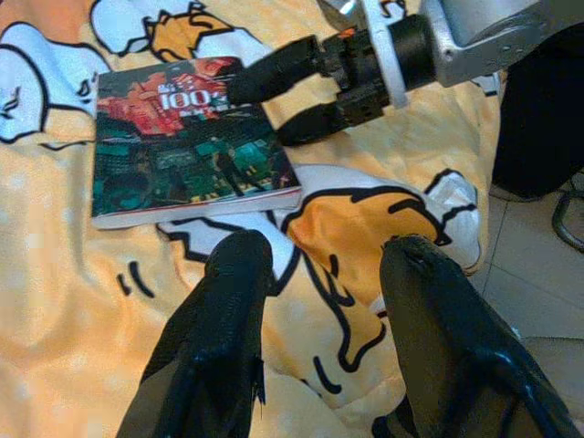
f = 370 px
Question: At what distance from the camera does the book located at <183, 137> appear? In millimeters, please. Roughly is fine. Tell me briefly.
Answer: Looks like 293 millimetres.

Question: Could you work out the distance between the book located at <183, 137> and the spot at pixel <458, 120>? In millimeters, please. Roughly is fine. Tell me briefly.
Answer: Estimated: 274 millimetres.

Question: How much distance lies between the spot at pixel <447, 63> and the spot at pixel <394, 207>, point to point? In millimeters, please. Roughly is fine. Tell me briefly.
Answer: I get 96 millimetres.

